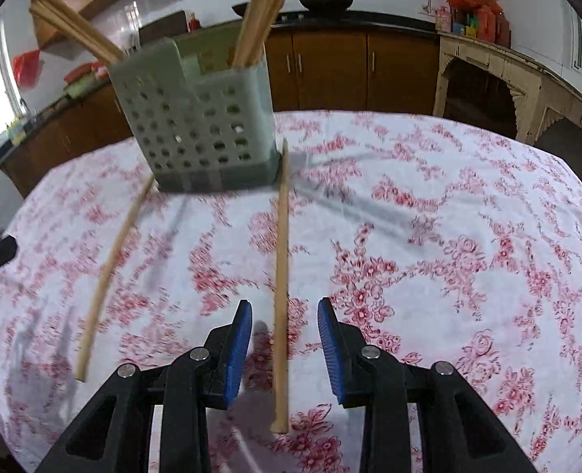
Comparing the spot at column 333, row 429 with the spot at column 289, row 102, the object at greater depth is the spot at column 289, row 102.
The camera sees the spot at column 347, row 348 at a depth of 3.3 inches.
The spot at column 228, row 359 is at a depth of 3.0 inches.
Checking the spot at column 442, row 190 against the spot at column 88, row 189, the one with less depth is the spot at column 442, row 190.
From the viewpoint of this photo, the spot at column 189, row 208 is 8.2 inches away.
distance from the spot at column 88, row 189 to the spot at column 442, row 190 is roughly 17.5 inches
